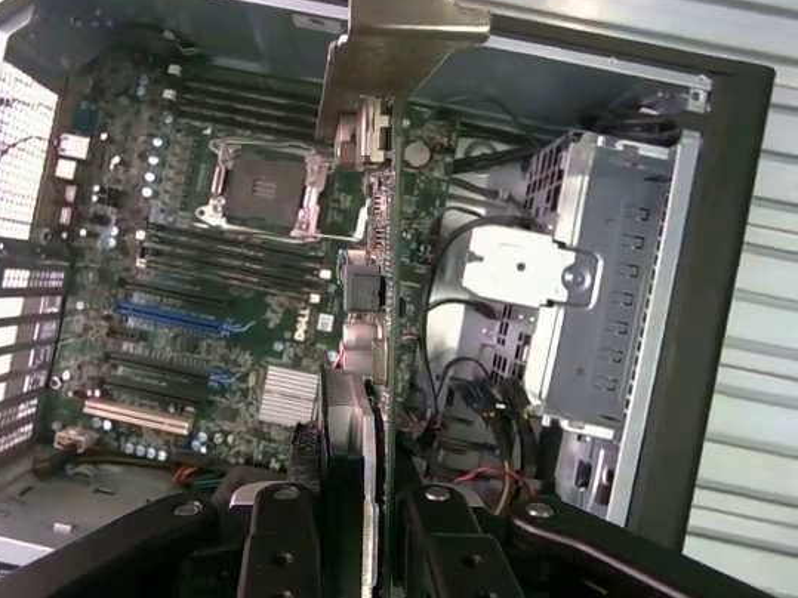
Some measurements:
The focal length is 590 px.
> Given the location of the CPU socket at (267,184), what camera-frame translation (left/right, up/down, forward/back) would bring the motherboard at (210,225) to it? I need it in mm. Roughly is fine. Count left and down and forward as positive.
-45, -33, -1
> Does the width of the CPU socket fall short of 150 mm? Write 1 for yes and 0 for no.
1
